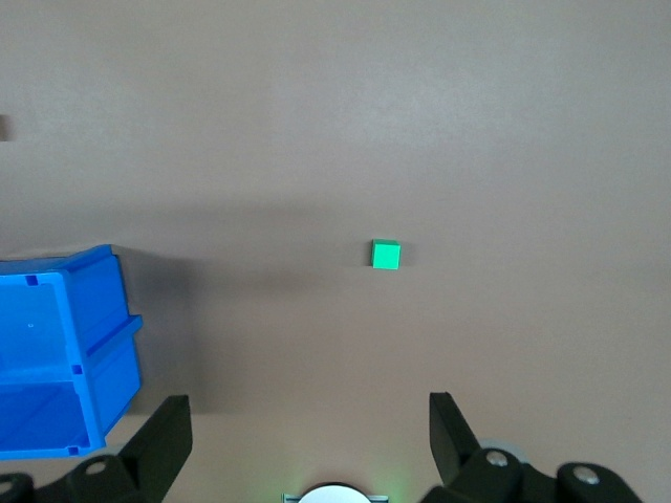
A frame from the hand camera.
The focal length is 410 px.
20 mm: is the green cube wider than that? (Y/N)
Y
